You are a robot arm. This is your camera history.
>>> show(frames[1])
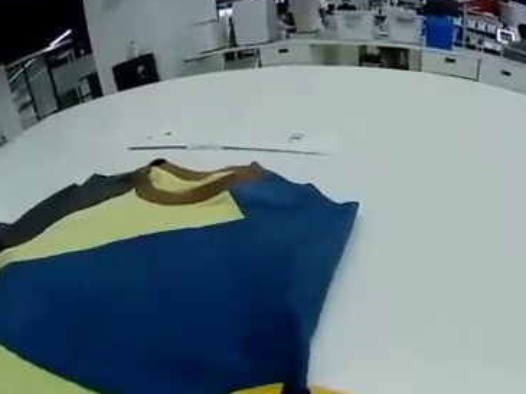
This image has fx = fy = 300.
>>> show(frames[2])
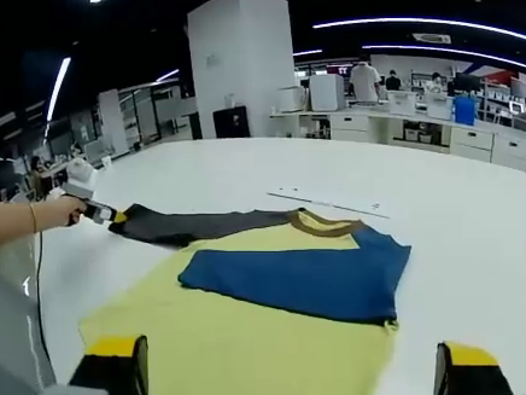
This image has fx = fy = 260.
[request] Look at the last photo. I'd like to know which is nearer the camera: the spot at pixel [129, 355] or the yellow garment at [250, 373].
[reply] The spot at pixel [129, 355].
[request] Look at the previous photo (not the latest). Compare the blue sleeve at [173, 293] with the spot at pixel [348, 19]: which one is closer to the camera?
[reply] The blue sleeve at [173, 293].
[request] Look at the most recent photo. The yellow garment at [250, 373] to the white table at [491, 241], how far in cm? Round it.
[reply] 44 cm.
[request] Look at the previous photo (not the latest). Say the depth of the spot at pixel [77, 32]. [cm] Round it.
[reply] 263 cm.
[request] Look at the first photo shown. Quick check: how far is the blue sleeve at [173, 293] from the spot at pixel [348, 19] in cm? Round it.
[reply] 221 cm.
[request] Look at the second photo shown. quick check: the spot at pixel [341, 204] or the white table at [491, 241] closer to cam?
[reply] The white table at [491, 241].
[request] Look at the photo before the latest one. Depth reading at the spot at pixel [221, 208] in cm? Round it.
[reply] 24 cm.
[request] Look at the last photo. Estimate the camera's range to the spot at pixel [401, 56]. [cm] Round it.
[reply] 497 cm.
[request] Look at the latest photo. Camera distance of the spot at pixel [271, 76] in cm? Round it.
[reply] 297 cm.
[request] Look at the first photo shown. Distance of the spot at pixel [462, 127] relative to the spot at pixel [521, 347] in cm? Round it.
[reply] 34 cm.
